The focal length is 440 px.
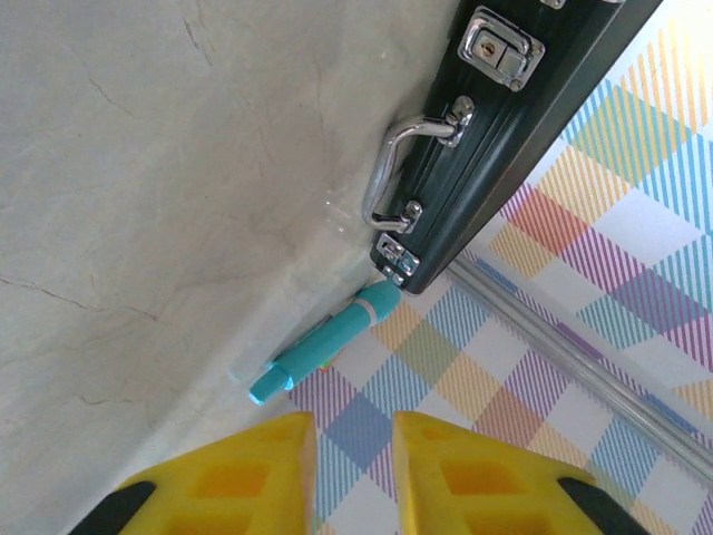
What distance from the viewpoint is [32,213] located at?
111 mm

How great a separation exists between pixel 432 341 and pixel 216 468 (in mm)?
730

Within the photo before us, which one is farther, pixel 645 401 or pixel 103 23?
pixel 645 401

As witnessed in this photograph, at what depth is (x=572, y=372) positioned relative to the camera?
2.508 ft

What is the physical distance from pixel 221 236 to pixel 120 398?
105mm

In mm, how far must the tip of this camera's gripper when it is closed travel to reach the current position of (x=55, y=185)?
97

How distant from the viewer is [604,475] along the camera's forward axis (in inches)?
27.75

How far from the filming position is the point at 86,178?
11.7 centimetres

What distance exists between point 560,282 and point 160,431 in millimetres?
607

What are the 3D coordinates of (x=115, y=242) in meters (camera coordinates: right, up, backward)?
(-0.077, 0.009, -0.143)

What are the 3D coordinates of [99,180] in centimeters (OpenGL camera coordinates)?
(-7.0, 2.5, -12.1)

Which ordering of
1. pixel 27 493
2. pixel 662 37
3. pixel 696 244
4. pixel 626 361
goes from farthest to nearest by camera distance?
pixel 626 361 → pixel 696 244 → pixel 662 37 → pixel 27 493

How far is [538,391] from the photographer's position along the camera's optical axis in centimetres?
75.3

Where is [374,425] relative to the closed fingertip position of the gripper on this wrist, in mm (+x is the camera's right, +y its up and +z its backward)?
(39, -217, -614)

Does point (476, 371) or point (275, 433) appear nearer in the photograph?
point (275, 433)

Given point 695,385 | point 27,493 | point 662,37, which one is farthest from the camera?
point 695,385

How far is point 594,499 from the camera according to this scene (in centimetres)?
5.9

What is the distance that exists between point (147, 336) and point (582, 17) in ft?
0.789

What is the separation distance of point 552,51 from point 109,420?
0.290 m

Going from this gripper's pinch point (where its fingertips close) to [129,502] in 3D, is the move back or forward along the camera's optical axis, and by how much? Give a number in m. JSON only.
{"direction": "back", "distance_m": 0.034}

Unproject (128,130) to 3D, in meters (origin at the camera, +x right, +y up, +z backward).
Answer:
(-0.060, 0.037, -0.117)

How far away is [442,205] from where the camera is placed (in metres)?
0.312

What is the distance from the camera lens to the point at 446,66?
9.92 inches

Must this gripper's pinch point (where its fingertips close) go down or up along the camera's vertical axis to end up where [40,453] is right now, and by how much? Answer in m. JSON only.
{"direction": "down", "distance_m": 0.048}

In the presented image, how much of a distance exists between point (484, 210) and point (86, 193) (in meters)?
0.282

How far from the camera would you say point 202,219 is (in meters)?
0.172
